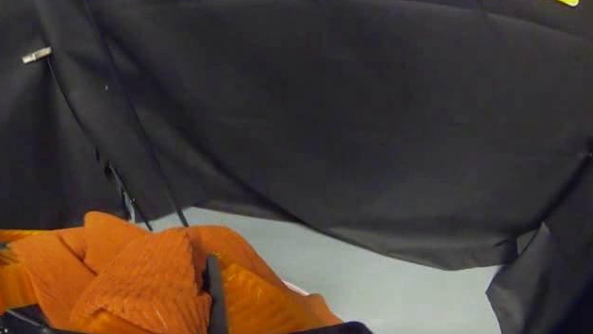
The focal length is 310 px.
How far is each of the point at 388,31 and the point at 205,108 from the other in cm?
53.8

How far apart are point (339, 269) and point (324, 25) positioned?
896 millimetres

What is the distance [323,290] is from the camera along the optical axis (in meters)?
0.997

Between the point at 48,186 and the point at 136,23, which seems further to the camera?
the point at 48,186

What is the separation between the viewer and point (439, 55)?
1.699 ft

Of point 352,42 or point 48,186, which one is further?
point 48,186

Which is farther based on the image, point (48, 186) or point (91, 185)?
point (91, 185)

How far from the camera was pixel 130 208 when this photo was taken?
3.798 feet

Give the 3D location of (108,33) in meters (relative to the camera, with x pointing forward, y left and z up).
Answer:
(0.648, 0.513, 0.432)

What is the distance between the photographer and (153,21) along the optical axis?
1.971 feet

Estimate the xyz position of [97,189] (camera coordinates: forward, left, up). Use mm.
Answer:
(1050, 810, -133)

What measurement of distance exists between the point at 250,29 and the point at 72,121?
771 mm

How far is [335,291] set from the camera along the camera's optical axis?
38.98 inches

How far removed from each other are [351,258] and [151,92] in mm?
957

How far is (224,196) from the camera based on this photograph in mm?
1148

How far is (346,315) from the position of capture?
0.918 meters

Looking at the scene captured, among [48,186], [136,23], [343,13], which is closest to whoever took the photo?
[343,13]

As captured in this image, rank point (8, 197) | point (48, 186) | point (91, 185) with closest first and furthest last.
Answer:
1. point (8, 197)
2. point (48, 186)
3. point (91, 185)

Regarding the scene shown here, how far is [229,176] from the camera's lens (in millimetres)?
1023

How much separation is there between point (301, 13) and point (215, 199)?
35.41 inches

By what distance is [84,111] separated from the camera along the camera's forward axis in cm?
82.9

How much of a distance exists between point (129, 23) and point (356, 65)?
59.4 centimetres

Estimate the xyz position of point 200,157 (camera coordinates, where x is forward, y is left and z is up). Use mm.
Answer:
(984, 326, 36)
